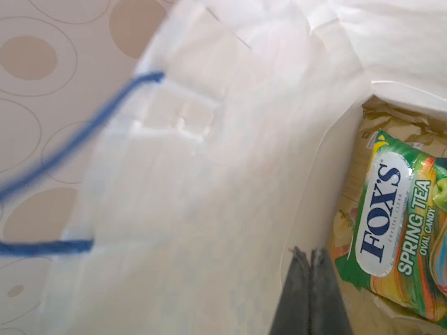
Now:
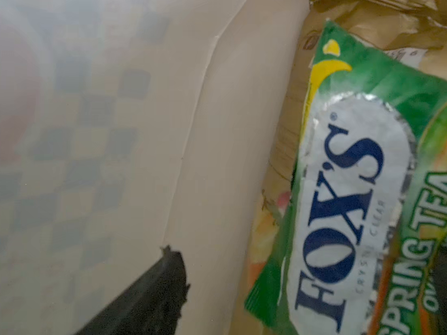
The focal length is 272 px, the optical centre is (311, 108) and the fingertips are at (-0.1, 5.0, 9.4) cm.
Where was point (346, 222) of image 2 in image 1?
[385, 205]
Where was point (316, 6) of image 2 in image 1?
[367, 115]
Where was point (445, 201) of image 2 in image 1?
[423, 193]
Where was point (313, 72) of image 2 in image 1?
[376, 149]
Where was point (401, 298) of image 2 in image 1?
[409, 247]
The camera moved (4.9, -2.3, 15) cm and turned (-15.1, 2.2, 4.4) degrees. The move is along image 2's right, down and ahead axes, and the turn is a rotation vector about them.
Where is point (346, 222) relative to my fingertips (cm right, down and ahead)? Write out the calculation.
Match in image 1: (385, 205)
Lens distortion: small
Without the rotation = (385, 205) rotated by (15.1, -2.2, -4.4) degrees = (374, 124)
Shift in y = 124 − 222 = -98 px
Pixels from centre = 124 − 108 = 16 px
Depth = (focal length × move down − pixels from centre × move ahead) / shift = (272 × (-2.3) − 16 × 15) / (-98) = (-625.6 − 240) / (-98) = -865.6 / (-98) = 8.8 cm
Right of the camera ≈ 1.1 cm
Down from the camera ≈ 3.5 cm
Offset = (right, down, depth) − fingertips = (1.1, 3.5, 8.8) − (-0.1, 5.0, 9.4) = (1.2, -1.5, -0.6) cm
Would the fingertips close on that exact spot? maybe
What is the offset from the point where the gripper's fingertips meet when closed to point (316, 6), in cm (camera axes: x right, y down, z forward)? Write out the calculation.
Match in image 1: (367, 115)
Lens distortion: small
Without the rotation = (367, 115) rotated by (15.1, -2.2, -4.4) degrees = (355, 38)
Shift in x = 355 − 316 = 39 px
Pixels from centre = 355 − 311 = 44 px
Depth = (focal length × move right − pixels from centre × move ahead) / shift = (272 × 4.9 − 44 × 15) / 39 = (1332.8 − 660) / 39 = 672.8 / 39 = 17.3 cm
Right of the camera ≈ 0.3 cm
Down from the camera ≈ -6.1 cm
Offset = (right, down, depth) − fingertips = (0.3, -6.1, 17.3) − (-0.1, 5.0, 9.4) = (0.4, -11.1, 7.9) cm
Would the fingertips close on that exact spot? no
